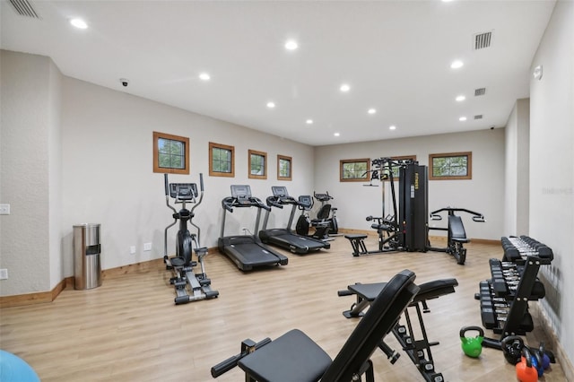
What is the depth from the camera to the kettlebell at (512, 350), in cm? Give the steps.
Edge pixels: (512, 335), (512, 364)
Real size across the line of sight: about 22.7 cm
Apparent size = 364 - 335 = 29 px
Focal length: about 280 px
Distance from the camera = focal length * real size / apparent size = 280 * 22.7 / 29 = 219.2 cm
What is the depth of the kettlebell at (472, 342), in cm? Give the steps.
Edge pixels: (471, 325), (471, 358)
Real size across the line of sight: about 26.3 cm
Apparent size = 358 - 325 = 33 px
Distance from the camera = focal length * real size / apparent size = 280 * 26.3 / 33 = 223.2 cm
